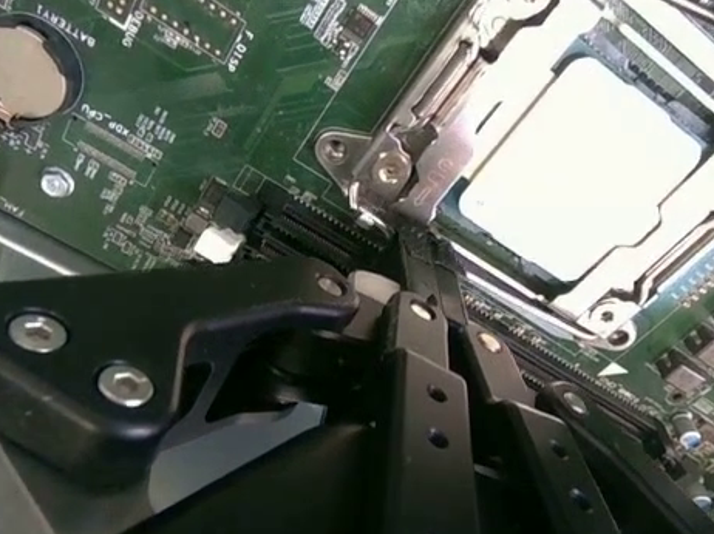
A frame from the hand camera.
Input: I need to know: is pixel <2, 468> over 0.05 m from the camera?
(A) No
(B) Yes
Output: (B)
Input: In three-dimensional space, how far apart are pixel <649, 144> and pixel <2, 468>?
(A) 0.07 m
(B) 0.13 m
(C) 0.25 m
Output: (B)
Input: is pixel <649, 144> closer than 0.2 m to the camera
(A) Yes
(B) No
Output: (A)
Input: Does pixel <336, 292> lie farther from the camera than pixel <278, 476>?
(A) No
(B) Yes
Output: (B)
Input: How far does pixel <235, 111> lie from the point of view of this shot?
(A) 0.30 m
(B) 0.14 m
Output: (B)
